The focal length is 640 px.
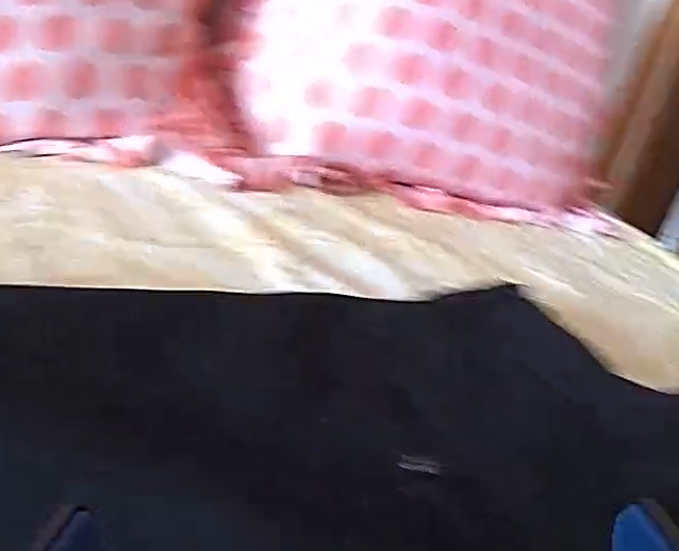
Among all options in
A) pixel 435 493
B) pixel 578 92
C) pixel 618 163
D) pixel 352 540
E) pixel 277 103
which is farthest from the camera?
pixel 618 163

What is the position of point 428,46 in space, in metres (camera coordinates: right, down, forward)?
(0.073, -0.193, 0.508)

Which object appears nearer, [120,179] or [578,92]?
[120,179]

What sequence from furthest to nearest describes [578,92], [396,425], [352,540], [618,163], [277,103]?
[618,163], [578,92], [277,103], [396,425], [352,540]

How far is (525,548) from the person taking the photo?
21.7 centimetres

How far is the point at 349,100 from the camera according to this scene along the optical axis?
51.5 centimetres

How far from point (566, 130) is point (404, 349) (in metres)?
0.400

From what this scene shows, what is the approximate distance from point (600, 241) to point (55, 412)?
1.951 ft

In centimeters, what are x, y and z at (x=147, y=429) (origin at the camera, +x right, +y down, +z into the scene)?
(-6.9, 5.4, 21.6)

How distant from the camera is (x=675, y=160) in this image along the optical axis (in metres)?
2.609

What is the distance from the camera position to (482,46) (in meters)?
0.524

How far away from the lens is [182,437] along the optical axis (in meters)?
0.218

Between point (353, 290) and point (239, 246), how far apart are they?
77mm

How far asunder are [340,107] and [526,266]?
0.201 m

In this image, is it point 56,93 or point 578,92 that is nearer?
point 56,93

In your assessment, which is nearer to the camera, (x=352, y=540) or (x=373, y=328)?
(x=352, y=540)

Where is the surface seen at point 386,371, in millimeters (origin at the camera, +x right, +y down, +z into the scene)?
(21, 42, 281)

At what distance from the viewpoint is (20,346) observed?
0.747 ft

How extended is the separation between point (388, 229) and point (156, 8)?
24.9 centimetres

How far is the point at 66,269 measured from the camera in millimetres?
321

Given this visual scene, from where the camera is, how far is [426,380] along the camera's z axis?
28.4cm

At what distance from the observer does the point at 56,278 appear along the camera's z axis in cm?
31.1

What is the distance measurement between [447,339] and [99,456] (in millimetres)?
178
